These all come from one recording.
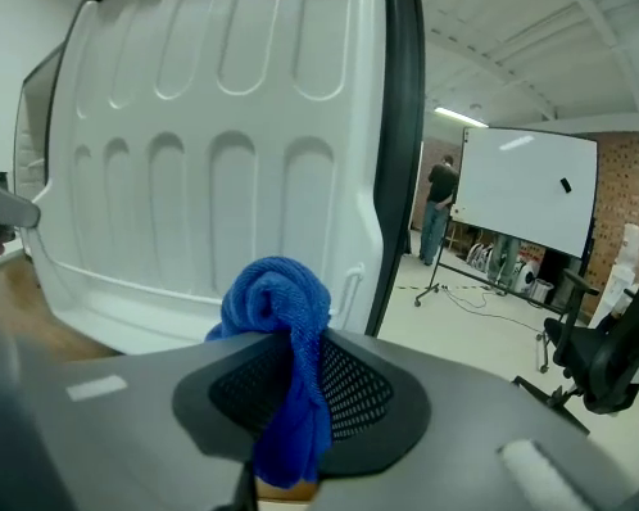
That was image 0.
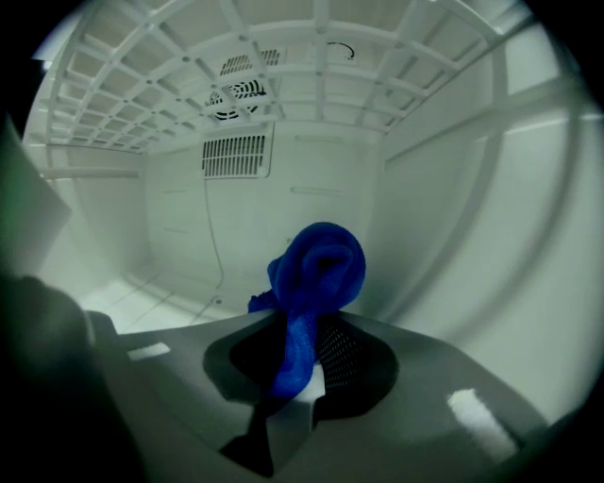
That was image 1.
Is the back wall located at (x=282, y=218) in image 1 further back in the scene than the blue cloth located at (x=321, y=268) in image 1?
Yes.
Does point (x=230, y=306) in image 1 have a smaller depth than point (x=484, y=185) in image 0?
Yes.
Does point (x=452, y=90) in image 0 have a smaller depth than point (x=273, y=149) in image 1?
No.
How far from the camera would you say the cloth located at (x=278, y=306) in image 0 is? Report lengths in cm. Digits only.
9.8
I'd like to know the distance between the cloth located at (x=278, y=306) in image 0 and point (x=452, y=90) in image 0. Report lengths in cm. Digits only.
398.4
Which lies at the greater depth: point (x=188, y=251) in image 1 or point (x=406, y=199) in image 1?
point (x=188, y=251) in image 1
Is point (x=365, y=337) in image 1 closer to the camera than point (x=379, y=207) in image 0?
Yes.
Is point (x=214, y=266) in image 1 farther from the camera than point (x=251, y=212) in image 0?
Yes.
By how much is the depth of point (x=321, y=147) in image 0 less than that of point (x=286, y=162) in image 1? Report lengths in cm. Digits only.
2.1
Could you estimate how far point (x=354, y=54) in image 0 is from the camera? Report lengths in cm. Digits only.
10.0
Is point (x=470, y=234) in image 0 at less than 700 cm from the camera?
Yes.
